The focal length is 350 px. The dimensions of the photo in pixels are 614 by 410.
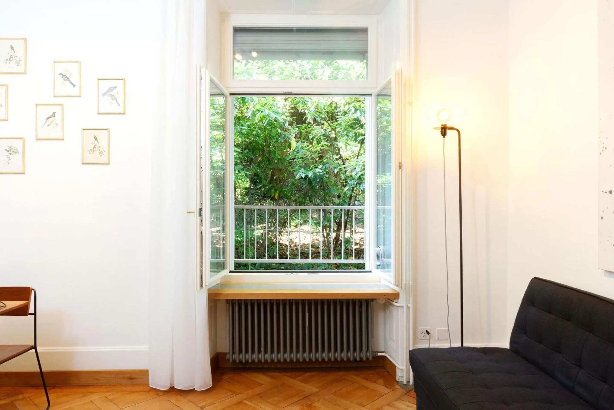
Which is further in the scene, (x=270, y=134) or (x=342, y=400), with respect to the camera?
(x=270, y=134)

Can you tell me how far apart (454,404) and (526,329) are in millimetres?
750

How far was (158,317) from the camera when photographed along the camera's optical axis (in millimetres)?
2391

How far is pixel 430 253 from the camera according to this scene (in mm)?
2566

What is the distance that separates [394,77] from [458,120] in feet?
1.87

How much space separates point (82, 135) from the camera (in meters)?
2.55

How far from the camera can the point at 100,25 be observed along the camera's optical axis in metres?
2.56

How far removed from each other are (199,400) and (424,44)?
9.43ft

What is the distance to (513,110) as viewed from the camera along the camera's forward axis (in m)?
2.51

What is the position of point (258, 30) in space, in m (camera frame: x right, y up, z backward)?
(-0.40, 1.43, -2.92)

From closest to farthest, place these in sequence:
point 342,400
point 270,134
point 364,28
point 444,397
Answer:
point 444,397, point 342,400, point 364,28, point 270,134

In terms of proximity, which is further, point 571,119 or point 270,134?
point 270,134

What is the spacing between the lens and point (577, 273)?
190cm

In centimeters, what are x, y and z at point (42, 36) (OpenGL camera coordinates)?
(-190, 121, -255)

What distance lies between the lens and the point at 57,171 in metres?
2.55

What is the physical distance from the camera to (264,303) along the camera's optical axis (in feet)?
9.03

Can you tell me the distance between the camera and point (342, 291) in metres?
2.59

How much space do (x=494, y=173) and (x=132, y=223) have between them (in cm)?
264

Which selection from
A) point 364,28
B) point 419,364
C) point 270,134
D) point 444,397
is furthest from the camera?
point 270,134

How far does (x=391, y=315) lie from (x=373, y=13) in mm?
2391

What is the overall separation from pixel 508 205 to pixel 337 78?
1.63 metres

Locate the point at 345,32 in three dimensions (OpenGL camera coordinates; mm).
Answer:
(319, 1430, -2941)

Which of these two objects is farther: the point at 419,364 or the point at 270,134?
the point at 270,134
